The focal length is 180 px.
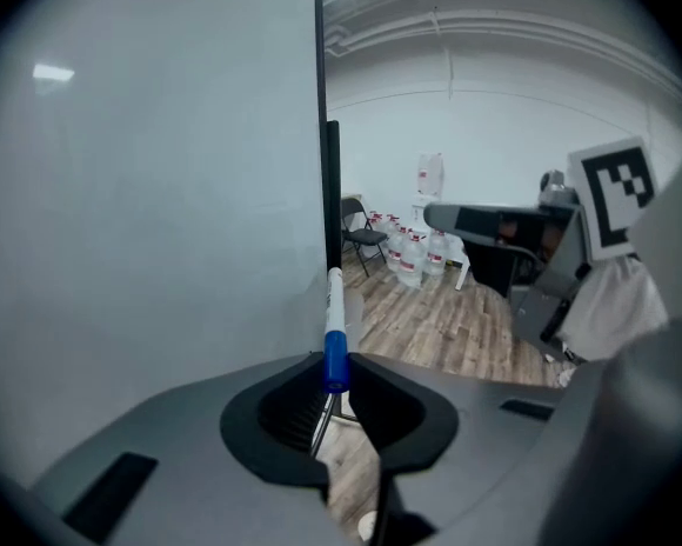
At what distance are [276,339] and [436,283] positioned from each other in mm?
2115

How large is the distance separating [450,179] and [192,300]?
2525mm

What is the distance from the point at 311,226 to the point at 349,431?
1080 mm

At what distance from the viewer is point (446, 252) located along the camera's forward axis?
77.50 inches

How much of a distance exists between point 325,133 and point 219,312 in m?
0.236

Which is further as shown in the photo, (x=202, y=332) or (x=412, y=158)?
(x=412, y=158)

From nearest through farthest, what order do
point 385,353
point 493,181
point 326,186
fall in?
1. point 326,186
2. point 385,353
3. point 493,181

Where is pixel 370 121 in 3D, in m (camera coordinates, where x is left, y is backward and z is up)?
(-0.447, -2.058, 2.172)

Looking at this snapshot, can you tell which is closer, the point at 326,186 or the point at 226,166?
the point at 226,166

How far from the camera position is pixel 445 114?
1486 mm

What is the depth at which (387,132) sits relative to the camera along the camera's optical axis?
6.573 ft

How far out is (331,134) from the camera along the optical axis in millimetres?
201

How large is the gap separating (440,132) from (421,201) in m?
0.918

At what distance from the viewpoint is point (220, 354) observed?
0.337ft

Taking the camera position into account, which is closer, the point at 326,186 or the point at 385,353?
the point at 326,186

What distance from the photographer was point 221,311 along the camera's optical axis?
101mm

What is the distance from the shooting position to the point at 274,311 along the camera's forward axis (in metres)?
0.163

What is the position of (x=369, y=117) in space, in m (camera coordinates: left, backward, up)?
(-0.431, -2.030, 2.242)

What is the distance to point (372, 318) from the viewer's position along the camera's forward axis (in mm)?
1501

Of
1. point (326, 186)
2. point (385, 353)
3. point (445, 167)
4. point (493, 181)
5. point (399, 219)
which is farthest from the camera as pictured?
point (399, 219)

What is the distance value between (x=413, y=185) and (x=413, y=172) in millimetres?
172

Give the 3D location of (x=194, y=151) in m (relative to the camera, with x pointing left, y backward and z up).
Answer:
(0.074, -0.062, 0.061)

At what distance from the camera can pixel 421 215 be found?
1.999m
